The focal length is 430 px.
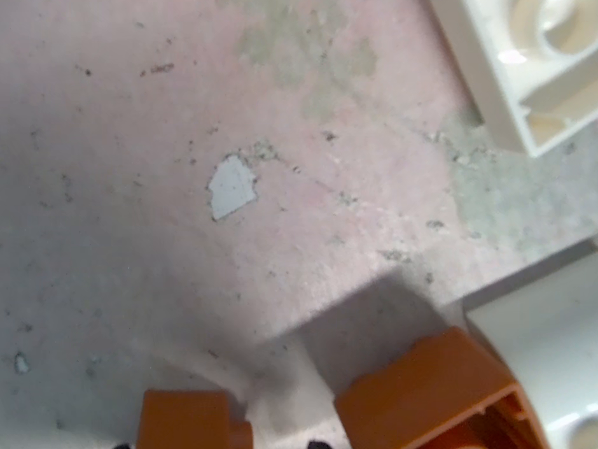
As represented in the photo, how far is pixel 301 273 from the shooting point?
95mm

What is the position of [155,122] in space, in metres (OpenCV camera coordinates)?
(-0.028, -0.018, 0.079)

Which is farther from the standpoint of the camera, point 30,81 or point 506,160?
point 506,160

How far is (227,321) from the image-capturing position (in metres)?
0.094

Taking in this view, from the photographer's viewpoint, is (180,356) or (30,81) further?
(180,356)

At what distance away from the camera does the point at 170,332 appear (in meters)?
0.092

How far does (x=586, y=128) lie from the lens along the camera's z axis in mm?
101

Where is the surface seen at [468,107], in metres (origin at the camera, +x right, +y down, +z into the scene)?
(0.032, -0.022, 0.093)

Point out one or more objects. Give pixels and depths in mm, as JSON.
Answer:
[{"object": "upturned cream lego", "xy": [569, 4], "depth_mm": 85}]

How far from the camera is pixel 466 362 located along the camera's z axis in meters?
0.093

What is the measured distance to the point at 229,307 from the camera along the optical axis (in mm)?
94

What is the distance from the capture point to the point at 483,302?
108 mm

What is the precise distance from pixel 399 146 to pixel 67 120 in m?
0.066

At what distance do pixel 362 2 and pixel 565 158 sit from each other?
5.4cm

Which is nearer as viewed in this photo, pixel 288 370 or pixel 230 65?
pixel 230 65

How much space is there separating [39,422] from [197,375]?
3.9 centimetres

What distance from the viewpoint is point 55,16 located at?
0.229 feet

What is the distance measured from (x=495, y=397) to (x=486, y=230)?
0.033m
